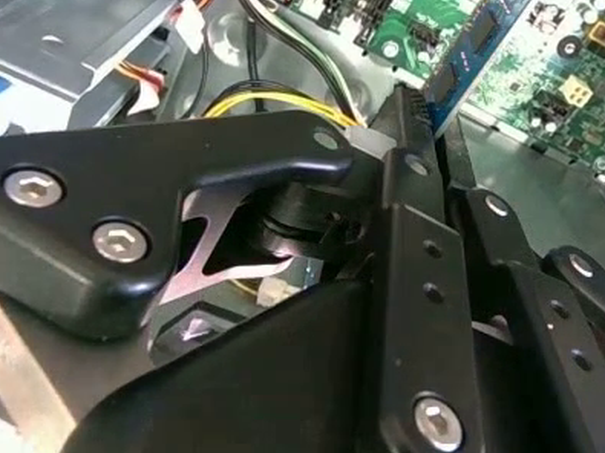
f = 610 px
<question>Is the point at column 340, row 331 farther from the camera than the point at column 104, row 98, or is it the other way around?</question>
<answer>point at column 104, row 98</answer>
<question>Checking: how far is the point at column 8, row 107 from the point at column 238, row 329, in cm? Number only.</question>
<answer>11.6</answer>
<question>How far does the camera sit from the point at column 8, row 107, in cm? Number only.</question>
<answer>16.2</answer>
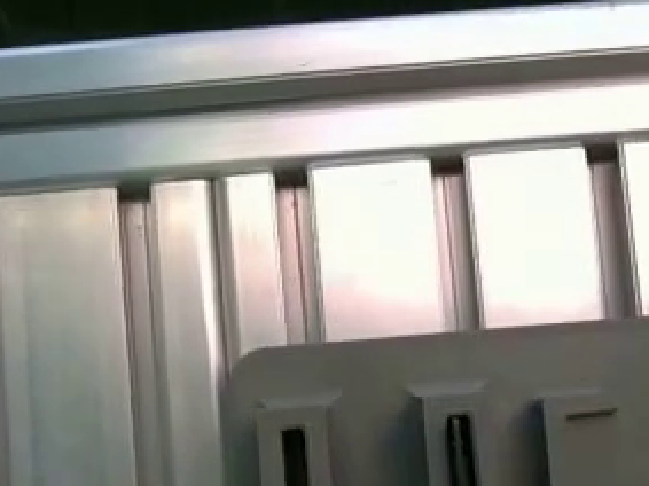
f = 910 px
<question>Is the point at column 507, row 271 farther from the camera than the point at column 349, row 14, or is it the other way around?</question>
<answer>point at column 349, row 14</answer>
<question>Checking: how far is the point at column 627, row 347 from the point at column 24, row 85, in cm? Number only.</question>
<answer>16.3</answer>
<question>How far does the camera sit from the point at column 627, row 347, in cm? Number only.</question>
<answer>21.5</answer>
